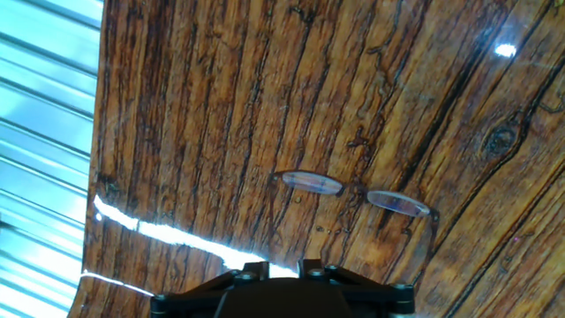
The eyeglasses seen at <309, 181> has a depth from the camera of 13.2 inches.
